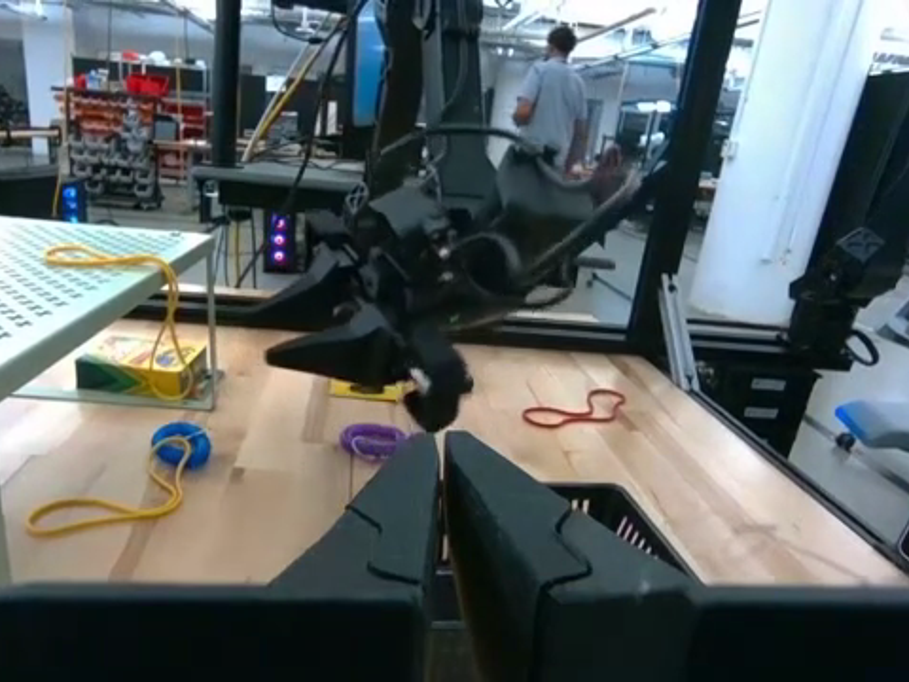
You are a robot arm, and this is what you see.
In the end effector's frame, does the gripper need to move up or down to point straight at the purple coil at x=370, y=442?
It's down.

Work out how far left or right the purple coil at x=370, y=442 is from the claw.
Something like 2.4 centimetres to the left.

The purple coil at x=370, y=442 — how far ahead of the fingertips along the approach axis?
The purple coil at x=370, y=442: 34.9 centimetres.

